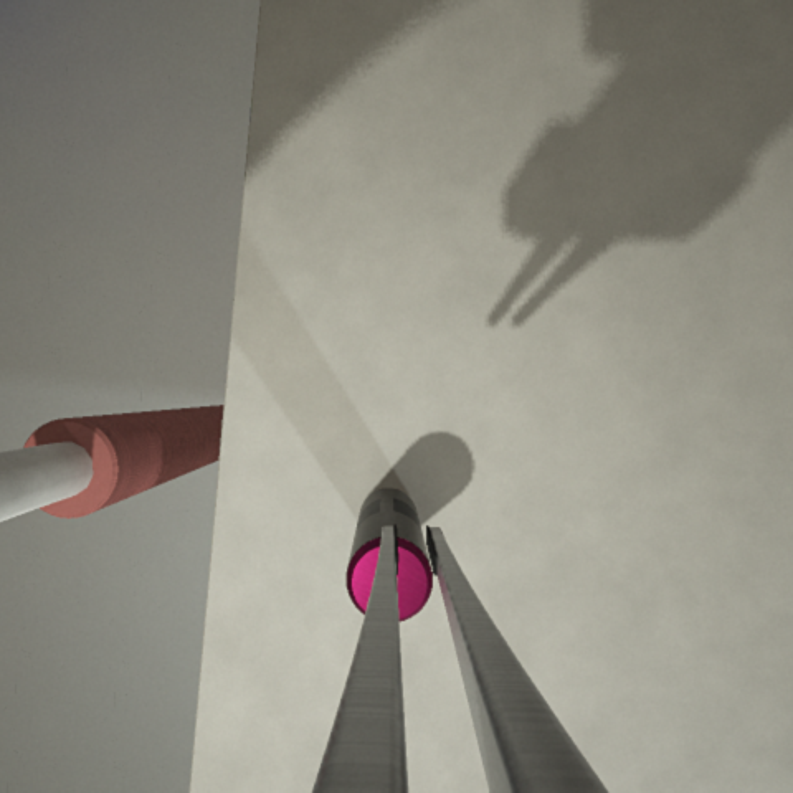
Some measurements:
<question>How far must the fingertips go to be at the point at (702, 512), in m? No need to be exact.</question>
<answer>0.36 meters</answer>
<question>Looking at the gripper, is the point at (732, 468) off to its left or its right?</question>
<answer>right</answer>
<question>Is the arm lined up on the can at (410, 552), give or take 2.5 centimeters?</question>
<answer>no</answer>
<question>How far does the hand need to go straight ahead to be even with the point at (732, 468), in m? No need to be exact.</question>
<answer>0.22 meters</answer>
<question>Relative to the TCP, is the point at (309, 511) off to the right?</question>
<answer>no</answer>
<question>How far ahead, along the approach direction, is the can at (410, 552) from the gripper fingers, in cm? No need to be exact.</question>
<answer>9 centimeters</answer>
